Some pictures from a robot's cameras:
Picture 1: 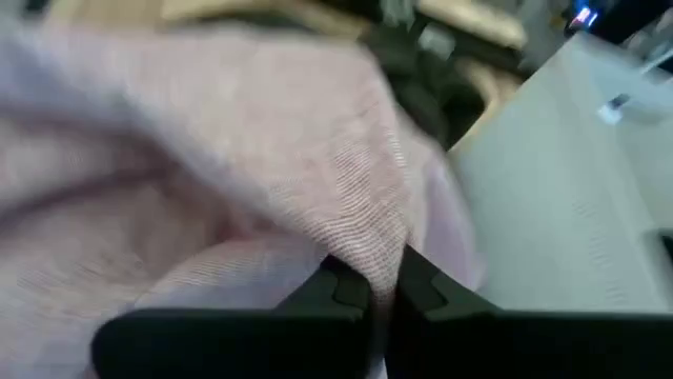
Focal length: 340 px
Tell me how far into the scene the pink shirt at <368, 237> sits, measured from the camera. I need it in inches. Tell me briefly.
Roughly 3.2 inches from the viewpoint.

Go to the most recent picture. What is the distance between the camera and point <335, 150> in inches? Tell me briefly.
About 4.0 inches from the camera.

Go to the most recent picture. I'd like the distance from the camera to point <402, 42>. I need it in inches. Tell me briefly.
I'd estimate 15.0 inches.

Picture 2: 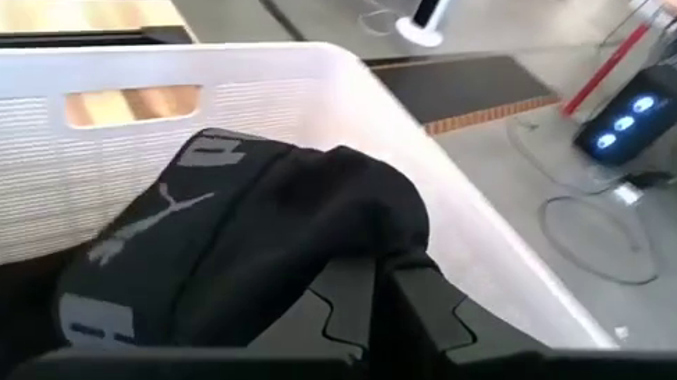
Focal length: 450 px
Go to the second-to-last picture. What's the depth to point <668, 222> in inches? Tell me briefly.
Estimated at 15.7 inches.

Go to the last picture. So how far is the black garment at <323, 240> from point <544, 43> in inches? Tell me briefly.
Approximately 147.8 inches.

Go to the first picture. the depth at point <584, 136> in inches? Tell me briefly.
9.1 inches, roughly.

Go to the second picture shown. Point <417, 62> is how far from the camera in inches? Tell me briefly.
Somewhere near 101.8 inches.

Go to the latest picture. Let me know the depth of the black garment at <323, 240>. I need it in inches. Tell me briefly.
Looks like 3.9 inches.

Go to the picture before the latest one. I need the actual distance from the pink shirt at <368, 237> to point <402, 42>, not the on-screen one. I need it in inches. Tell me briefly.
Best guess: 13.9 inches.

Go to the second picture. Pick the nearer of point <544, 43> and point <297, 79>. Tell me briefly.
It looks like point <297, 79> is nearer.

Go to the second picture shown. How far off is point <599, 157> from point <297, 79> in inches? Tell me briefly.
It's about 104.4 inches.

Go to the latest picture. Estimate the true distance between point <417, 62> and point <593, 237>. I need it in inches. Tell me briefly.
Straight line: 50.6 inches.

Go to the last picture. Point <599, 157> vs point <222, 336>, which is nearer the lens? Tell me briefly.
Point <222, 336> is closest.

